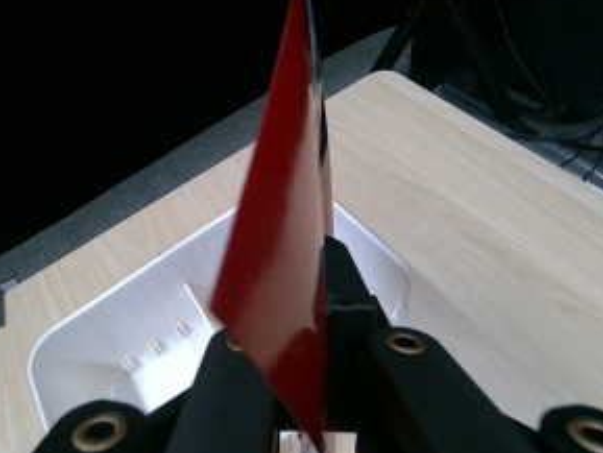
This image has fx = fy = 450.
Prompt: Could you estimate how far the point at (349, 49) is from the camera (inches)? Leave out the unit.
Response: 63.9

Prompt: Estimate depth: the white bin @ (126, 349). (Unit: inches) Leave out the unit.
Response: 13.8

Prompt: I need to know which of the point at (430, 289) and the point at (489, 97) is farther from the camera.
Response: point at (489, 97)

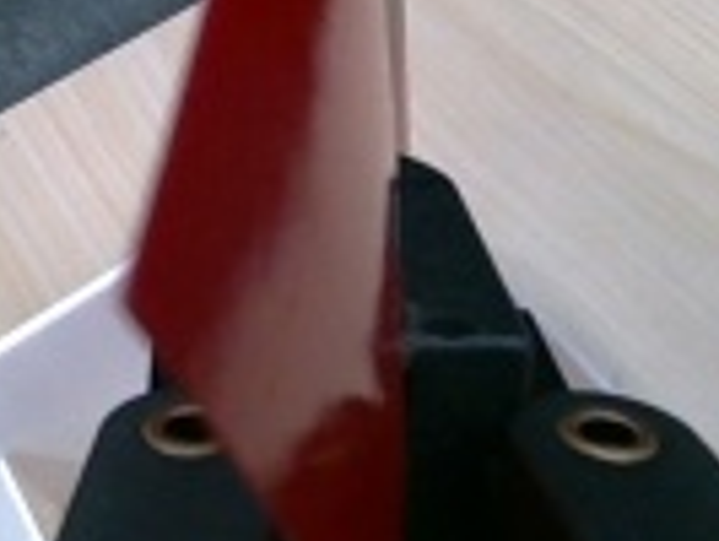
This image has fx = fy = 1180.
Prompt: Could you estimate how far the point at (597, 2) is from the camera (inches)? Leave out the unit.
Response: 17.3

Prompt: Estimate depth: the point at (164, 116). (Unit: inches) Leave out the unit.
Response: 16.7

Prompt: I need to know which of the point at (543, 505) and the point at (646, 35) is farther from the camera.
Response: point at (646, 35)

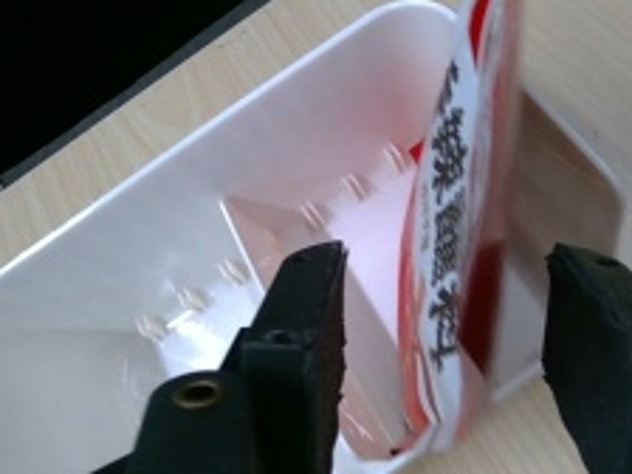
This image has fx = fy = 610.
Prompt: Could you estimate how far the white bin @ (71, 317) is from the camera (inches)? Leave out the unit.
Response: 11.6

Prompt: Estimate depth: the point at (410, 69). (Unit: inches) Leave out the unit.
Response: 10.7

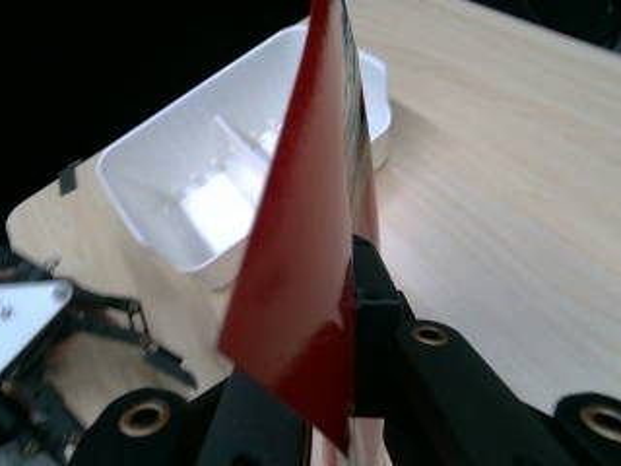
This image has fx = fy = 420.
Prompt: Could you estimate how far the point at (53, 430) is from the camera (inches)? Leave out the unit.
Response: 9.2

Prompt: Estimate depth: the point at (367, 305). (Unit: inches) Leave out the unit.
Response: 3.0

